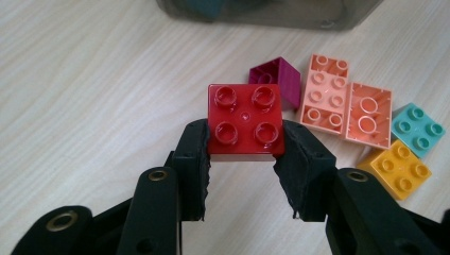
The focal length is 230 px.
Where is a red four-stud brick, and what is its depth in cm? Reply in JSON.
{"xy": [244, 120], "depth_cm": 10.1}
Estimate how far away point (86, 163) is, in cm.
18.1
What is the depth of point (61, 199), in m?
0.173
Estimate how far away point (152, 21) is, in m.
0.222
